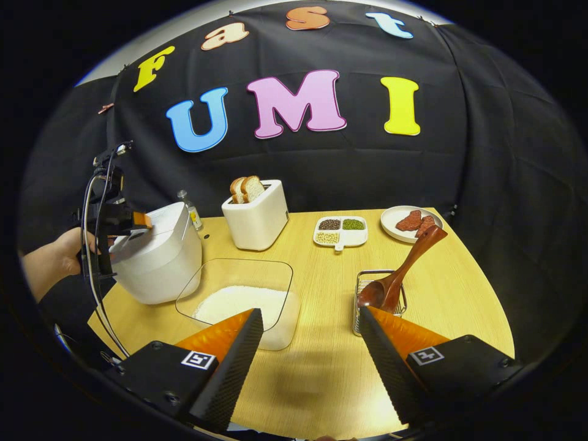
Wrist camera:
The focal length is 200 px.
1. What is the distance between pixel (x=255, y=141) and pixel (x=225, y=332), measured point to point (meters)? Round it. Digits only.
0.75
2. Which has the larger distance to the camera, pixel (x=434, y=110) or pixel (x=225, y=332)?
pixel (x=434, y=110)
3. For this image, determine the depth of pixel (x=331, y=249). Answer in meters. Round it. Digits only.
0.51
